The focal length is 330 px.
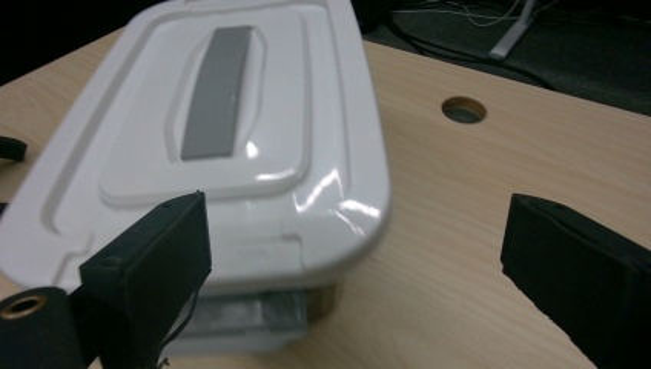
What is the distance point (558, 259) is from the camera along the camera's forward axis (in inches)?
2.90

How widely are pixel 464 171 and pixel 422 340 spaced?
6.46 inches

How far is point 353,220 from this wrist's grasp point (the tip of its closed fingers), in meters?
0.042

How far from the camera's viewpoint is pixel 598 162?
31.8 cm

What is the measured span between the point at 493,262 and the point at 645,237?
0.129m

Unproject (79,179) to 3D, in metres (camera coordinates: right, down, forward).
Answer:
(-0.140, -0.003, 0.189)

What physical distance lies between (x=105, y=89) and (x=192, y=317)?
0.168 metres

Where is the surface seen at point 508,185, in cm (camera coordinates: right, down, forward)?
(17.0, 0.1, 30.6)

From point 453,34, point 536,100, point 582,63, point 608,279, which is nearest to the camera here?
point 608,279

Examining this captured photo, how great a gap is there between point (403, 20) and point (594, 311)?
6.688ft

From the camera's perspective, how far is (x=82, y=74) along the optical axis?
462mm

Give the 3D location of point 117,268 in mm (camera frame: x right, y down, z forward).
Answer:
(-36, 15, 57)

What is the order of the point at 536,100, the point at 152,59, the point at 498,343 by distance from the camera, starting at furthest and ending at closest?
the point at 536,100 > the point at 152,59 > the point at 498,343

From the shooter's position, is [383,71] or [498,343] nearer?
[498,343]

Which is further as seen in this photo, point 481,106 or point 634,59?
point 634,59

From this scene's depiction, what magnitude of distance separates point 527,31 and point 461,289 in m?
1.951

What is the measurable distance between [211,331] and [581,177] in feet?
1.134

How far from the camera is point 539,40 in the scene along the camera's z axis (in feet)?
5.432

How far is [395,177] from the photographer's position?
0.318 metres

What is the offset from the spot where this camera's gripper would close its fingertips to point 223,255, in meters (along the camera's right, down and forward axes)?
(-0.054, 0.026, 0.037)

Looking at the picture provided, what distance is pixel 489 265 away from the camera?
10.16 inches

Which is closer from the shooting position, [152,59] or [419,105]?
[152,59]

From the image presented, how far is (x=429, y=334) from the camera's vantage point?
229 mm

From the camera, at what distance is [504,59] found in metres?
1.553

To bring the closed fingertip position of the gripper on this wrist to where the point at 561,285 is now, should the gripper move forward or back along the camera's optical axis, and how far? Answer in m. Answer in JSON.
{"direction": "back", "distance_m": 0.039}

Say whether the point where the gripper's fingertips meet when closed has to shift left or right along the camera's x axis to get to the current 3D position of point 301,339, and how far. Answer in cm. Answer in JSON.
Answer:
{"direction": "left", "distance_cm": 2.5}

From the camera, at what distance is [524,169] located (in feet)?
1.040
